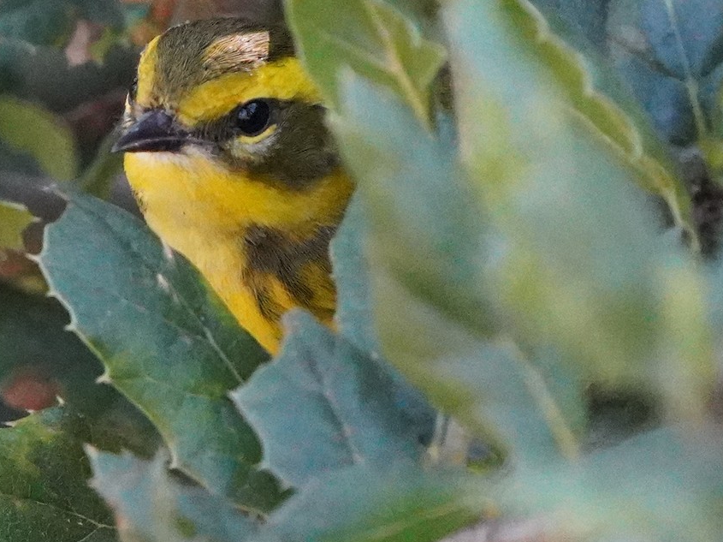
Q1. Before I go further, how long is the blurred foreground leaf at (441, 282)? Answer in a sentence.
A1. Taking its longest dimension, the blurred foreground leaf at (441, 282) measures about 0.047 m.

Q2. The spiny leaf at (551, 188) from the blurred foreground leaf at (441, 282), distance? Answer in a sentence.
A2. The estimated distance from the blurred foreground leaf at (441, 282) to the spiny leaf at (551, 188) is 0.019 m.

